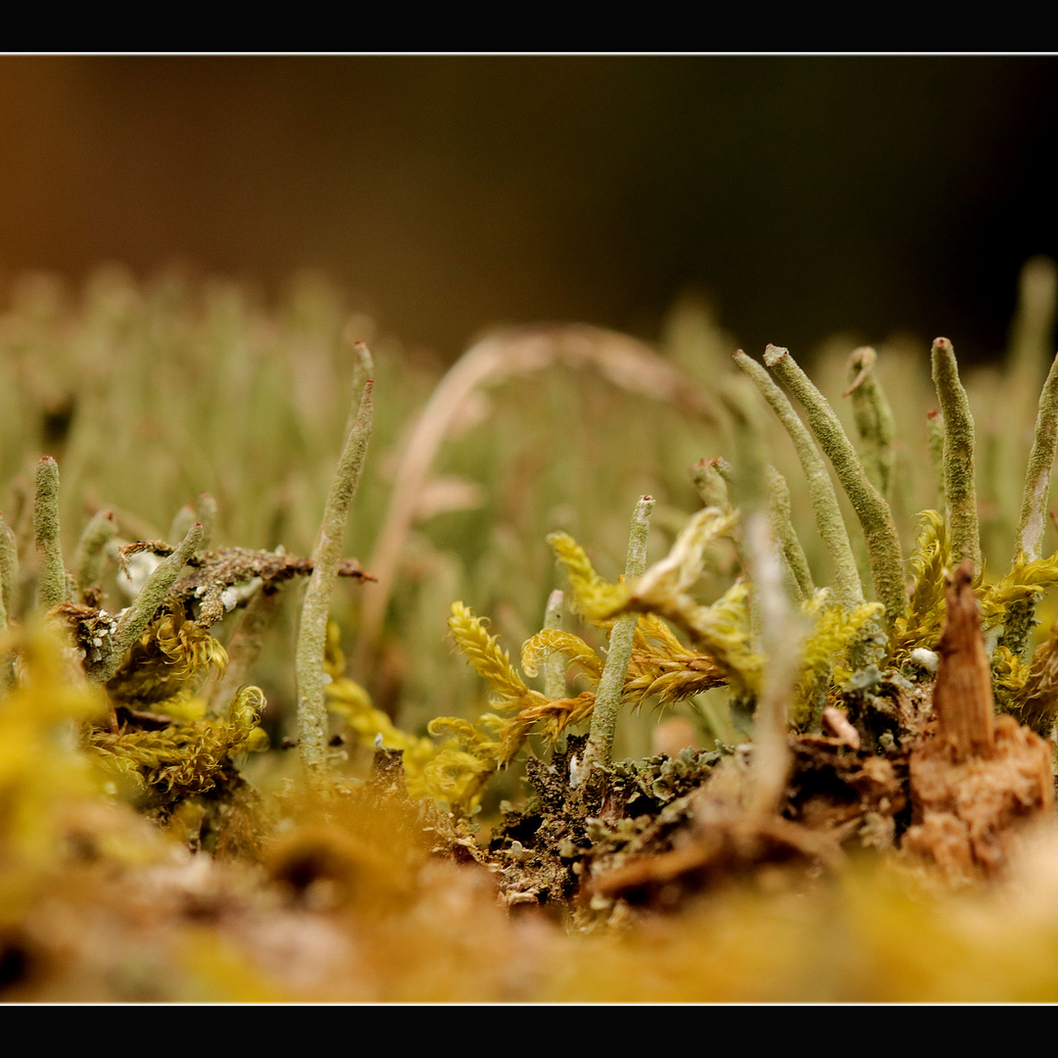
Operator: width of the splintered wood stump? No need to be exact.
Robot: 7 mm.
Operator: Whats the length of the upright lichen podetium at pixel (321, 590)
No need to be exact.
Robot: 24 mm.
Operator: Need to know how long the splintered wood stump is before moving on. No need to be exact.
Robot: 14 mm.
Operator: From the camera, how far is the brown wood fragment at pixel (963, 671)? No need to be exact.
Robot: 68 mm.
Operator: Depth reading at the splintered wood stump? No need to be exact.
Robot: 68 mm.
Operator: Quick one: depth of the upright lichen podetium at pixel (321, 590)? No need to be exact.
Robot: 80 mm.
